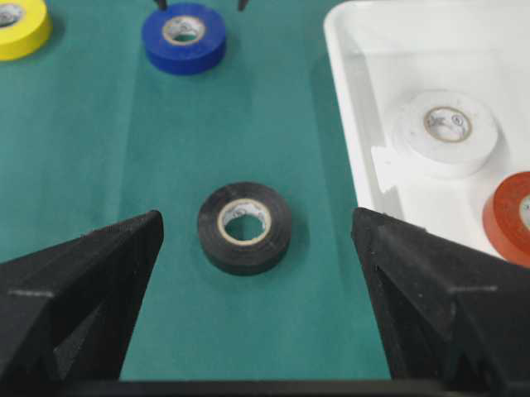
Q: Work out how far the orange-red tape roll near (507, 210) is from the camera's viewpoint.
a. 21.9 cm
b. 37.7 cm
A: b. 37.7 cm
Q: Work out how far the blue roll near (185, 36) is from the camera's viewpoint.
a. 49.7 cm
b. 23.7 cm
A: a. 49.7 cm
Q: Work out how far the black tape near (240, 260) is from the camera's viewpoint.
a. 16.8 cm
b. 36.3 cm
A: b. 36.3 cm
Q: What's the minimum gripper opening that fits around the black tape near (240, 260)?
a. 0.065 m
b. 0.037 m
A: a. 0.065 m
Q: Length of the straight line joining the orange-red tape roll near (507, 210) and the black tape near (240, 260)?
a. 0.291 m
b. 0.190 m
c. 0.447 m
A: b. 0.190 m
